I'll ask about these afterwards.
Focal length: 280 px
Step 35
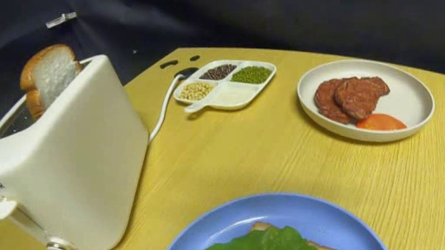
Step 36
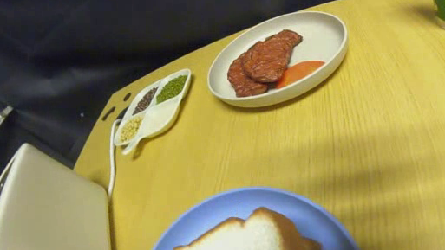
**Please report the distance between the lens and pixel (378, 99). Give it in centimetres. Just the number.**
25.5

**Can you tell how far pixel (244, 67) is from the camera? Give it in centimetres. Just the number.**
37.5

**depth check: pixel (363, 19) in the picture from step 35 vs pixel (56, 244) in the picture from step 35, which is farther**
pixel (363, 19) in the picture from step 35

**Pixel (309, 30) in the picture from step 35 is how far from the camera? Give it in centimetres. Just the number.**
56.5

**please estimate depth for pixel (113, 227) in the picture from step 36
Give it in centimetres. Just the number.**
33.0

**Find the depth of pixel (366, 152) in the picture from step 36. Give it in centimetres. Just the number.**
22.0

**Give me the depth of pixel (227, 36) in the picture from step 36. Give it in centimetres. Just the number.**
58.9

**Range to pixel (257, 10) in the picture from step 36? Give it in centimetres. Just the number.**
53.1

